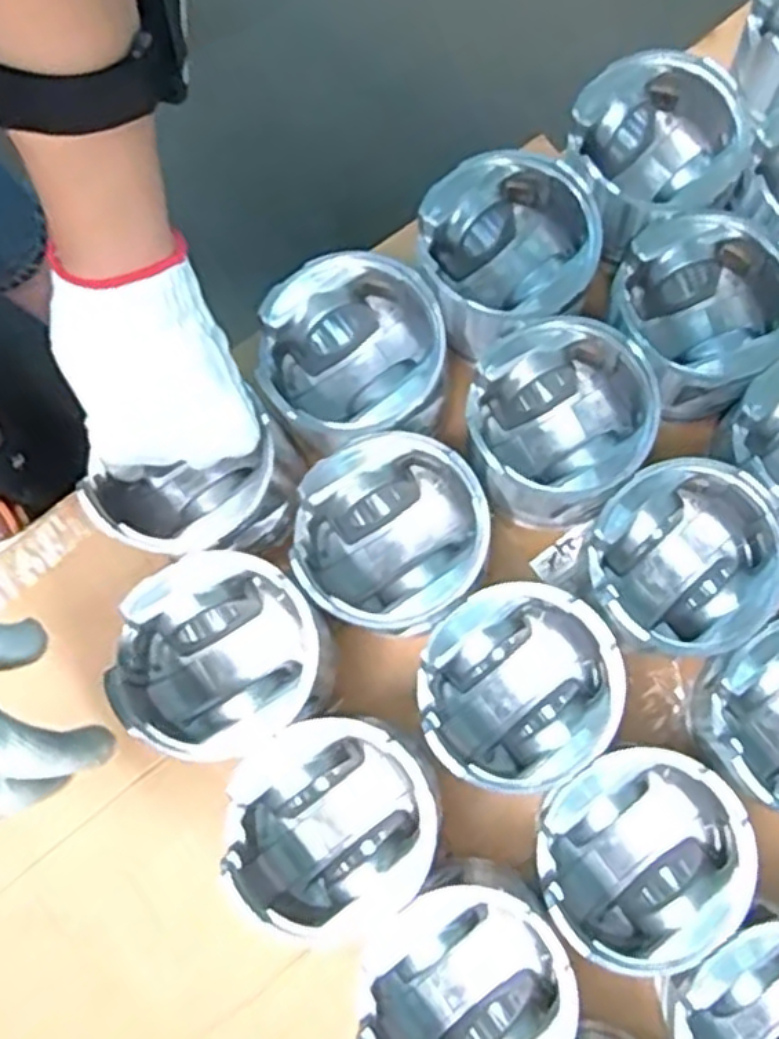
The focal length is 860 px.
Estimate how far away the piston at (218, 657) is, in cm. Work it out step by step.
Edge pixels: (103, 674), (334, 673)
Physical span ≈ 13.5 cm
Span in the image = √((334 - 103)² + (674 - 673)²) = 231 px
Depth = focal length · physical span / span in the image = 860 · 13.5 / 231 = 50.3 cm
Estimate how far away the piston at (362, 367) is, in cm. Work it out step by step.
Edge pixels: (332, 253), (332, 453)
Physical span ≈ 12.3 cm
Span in the image = 453 - 253 = 200 px
Depth = focal length · physical span / span in the image = 860 · 12.3 / 200 = 52.9 cm
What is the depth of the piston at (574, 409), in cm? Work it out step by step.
Edge pixels: (565, 315), (565, 530)
Physical span ≈ 13.2 cm
Span in the image = 530 - 315 = 215 px
Depth = focal length · physical span / span in the image = 860 · 13.2 / 215 = 52.8 cm
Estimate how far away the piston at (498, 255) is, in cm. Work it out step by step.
Edge pixels: (427, 279), (594, 197)
Physical span ≈ 11.7 cm
Span in the image = √((594 - 427)² + (279 - 197)²) = 186 px
Depth = focal length · physical span / span in the image = 860 · 11.7 / 186 = 54.1 cm
